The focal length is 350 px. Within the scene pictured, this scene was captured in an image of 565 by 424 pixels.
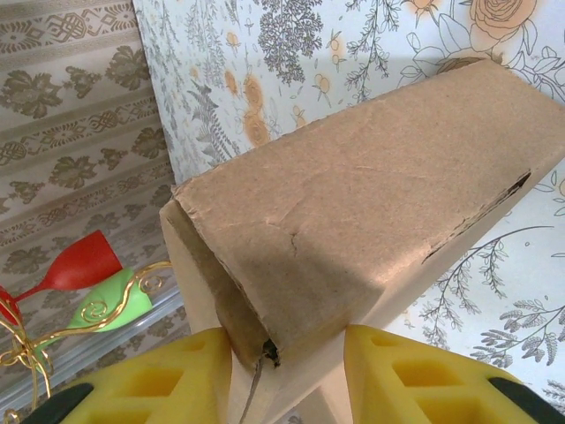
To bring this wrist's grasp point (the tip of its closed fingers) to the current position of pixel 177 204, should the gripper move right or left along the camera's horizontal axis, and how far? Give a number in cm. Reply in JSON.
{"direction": "left", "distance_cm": 3.1}

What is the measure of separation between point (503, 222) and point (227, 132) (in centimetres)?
30.7

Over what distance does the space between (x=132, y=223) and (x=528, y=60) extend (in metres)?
0.715

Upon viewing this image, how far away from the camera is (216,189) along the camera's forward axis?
9.4 centimetres

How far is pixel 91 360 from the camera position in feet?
2.790

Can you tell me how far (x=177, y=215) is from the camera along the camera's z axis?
9.4 cm

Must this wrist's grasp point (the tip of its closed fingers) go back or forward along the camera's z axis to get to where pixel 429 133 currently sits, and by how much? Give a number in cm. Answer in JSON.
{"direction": "forward", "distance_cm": 2.7}

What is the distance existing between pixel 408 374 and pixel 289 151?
0.222 feet

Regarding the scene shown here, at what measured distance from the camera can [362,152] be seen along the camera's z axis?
11.0 centimetres

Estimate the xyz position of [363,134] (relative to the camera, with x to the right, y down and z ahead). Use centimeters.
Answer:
(2.6, -2.6, 11.5)

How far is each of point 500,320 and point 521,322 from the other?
13mm

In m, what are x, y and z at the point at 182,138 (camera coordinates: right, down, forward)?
(-0.163, -0.116, 0.545)

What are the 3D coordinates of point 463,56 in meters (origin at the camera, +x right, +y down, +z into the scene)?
(0.087, -0.076, 0.167)

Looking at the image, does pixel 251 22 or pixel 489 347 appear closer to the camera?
pixel 489 347

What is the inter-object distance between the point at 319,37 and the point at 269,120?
106 millimetres

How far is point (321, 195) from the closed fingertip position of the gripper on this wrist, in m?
0.041

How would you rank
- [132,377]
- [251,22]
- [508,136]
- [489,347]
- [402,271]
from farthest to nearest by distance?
[251,22] → [489,347] → [508,136] → [402,271] → [132,377]

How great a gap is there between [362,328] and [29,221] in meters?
0.651

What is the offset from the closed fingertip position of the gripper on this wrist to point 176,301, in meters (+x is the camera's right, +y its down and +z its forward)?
(-0.304, 0.214, 0.862)

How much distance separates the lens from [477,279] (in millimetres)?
223

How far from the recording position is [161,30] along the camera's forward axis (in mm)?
418

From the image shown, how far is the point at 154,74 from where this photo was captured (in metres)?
0.509

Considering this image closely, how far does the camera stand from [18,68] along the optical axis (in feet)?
1.404

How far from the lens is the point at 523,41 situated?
145 millimetres

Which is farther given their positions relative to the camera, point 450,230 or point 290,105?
point 290,105

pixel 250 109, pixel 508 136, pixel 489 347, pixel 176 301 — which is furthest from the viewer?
pixel 176 301

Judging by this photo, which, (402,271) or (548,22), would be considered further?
(548,22)
